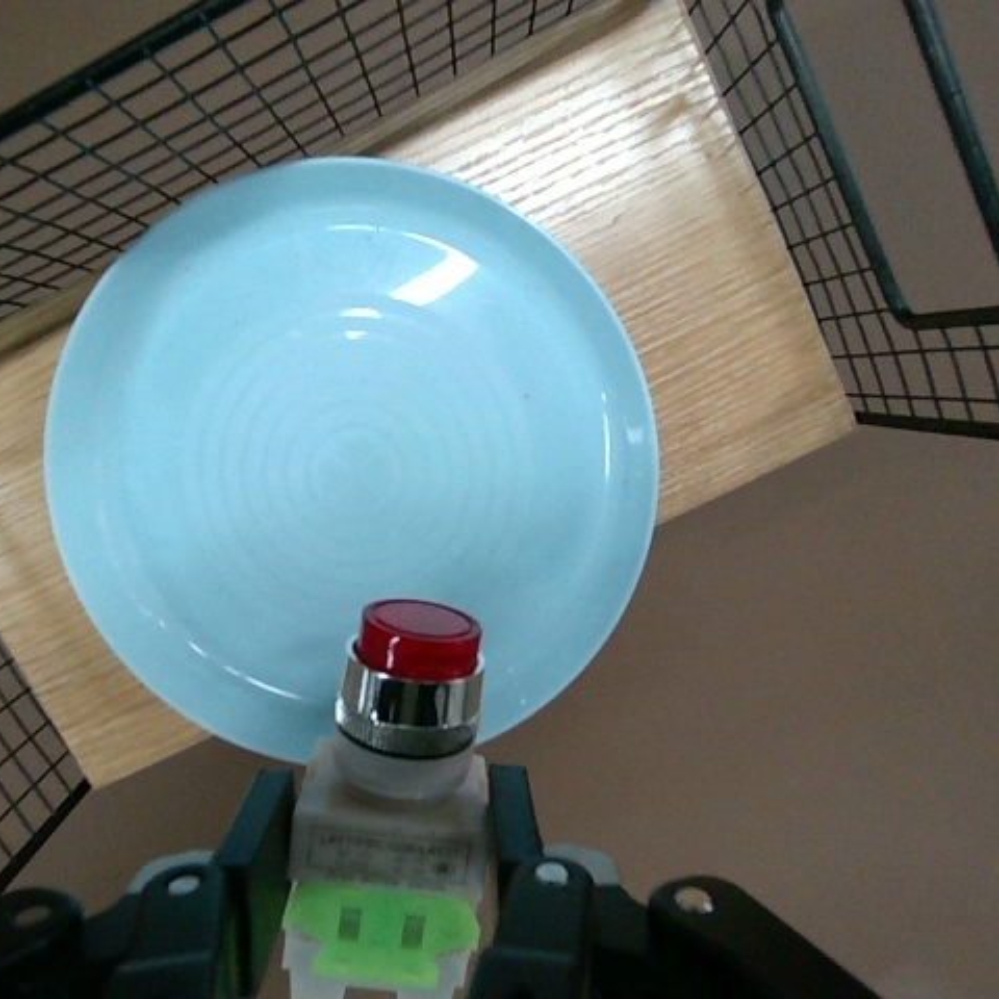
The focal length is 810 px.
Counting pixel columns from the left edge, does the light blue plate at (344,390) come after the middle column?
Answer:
No
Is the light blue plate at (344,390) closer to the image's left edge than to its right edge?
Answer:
Yes
